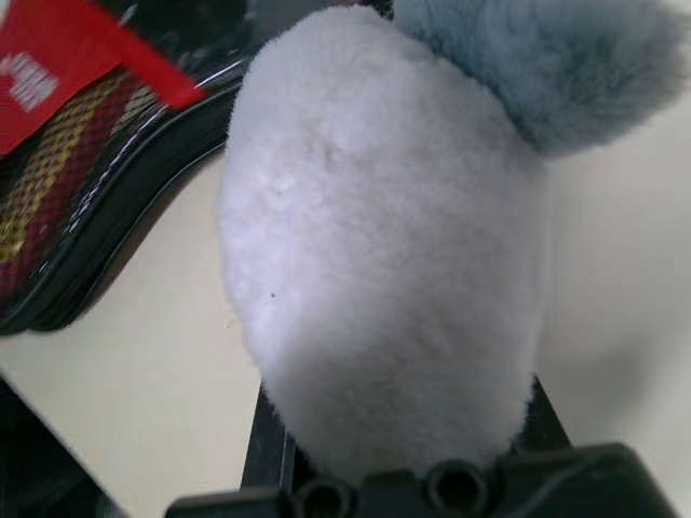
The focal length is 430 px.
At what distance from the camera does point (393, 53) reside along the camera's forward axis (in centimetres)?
6.1

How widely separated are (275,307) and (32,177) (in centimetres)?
15.1

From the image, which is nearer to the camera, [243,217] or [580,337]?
[243,217]

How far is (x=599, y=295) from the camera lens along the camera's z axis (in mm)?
124

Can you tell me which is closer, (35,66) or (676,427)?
(676,427)

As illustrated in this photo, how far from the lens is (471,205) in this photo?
0.06m

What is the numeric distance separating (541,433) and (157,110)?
0.15 meters

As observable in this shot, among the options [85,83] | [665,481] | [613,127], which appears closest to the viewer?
[613,127]

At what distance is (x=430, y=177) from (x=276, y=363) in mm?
34

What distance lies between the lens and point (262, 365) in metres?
0.07

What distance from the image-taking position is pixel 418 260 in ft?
0.18

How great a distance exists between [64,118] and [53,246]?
0.162 ft

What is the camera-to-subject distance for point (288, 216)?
0.06m

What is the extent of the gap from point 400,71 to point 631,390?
0.374 ft

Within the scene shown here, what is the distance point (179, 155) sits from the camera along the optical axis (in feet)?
0.49

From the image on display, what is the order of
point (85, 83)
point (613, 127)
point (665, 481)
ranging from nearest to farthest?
point (613, 127)
point (665, 481)
point (85, 83)

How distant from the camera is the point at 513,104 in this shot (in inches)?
2.30

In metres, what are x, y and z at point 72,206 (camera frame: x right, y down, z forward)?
(-0.096, -0.019, 0.152)

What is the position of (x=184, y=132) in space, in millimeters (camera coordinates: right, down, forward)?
(-53, -43, 145)

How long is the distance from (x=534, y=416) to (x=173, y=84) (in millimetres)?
149

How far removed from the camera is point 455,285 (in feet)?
0.19

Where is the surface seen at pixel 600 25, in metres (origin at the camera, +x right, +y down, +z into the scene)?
(0.031, -0.028, 0.050)

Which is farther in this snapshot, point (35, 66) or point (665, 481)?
point (35, 66)
